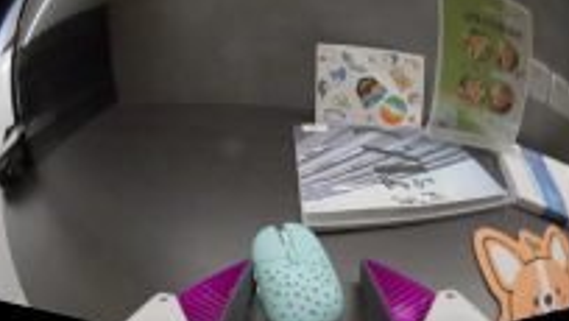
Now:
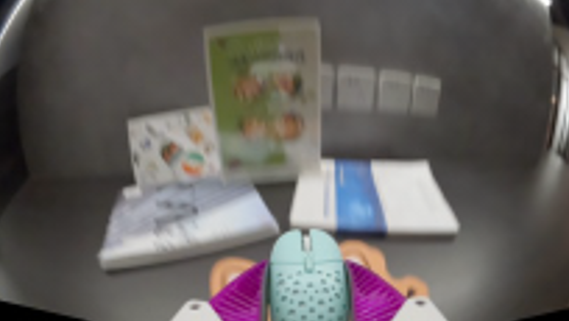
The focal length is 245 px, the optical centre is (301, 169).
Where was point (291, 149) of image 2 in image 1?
[497, 121]
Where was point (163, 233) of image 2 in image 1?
[397, 186]
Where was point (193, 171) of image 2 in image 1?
[391, 119]
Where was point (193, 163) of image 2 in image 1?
[393, 109]
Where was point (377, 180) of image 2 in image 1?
[551, 172]
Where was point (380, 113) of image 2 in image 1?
[549, 109]
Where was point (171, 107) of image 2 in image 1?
[373, 42]
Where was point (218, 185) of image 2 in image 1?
[432, 142]
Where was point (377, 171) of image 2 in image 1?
[548, 164]
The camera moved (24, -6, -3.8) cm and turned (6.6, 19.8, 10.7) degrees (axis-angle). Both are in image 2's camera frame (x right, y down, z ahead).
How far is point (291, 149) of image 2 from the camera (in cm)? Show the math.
Same point in image 1: (497, 121)
Lens distortion: too large to triangulate
Estimated depth ≈ 49.7 cm
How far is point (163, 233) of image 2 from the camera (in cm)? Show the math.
Same point in image 1: (397, 186)
Lens distortion: too large to triangulate
Estimated depth ≈ 33.9 cm
